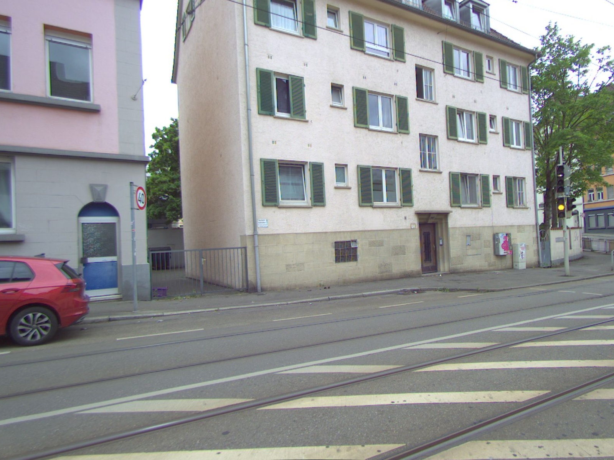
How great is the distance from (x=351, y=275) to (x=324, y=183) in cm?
347

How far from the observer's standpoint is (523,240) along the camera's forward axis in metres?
19.5

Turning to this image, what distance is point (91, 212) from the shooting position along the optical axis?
10309 mm

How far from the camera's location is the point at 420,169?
632 inches

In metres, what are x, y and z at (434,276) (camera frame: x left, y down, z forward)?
(-4.96, 1.72, 14.49)

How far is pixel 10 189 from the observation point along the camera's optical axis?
9.55 metres

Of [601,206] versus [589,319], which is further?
[601,206]

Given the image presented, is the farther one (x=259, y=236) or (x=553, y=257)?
(x=553, y=257)

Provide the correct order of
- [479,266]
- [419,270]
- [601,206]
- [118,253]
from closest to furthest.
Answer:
[118,253] → [419,270] → [479,266] → [601,206]

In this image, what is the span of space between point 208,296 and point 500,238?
1428cm

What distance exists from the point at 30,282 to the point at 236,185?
6935mm

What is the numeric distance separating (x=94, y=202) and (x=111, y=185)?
2.05ft

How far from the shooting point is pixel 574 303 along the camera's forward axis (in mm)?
8326

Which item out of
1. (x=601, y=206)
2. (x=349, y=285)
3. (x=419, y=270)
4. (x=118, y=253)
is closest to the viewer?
(x=118, y=253)

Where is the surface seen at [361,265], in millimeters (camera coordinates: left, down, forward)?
(-2074, 1294, 14319)

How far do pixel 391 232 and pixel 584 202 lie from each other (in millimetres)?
52900

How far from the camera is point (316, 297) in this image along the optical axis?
10747mm

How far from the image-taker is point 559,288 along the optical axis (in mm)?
10980

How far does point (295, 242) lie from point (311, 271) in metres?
1.15

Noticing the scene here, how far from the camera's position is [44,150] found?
31.8ft

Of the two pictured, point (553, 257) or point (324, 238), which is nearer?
point (324, 238)

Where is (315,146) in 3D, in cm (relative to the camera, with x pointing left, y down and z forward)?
(-31, -288, 1358)

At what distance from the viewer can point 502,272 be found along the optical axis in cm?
1516
